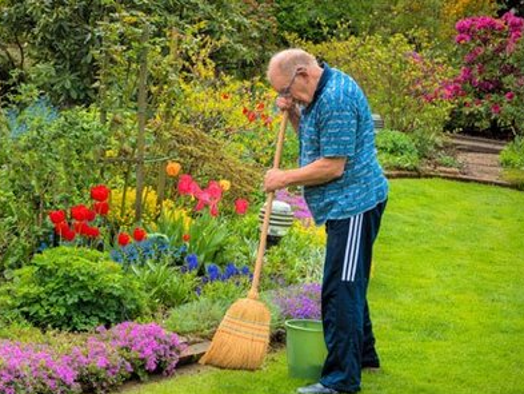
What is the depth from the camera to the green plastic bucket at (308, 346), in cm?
580.5
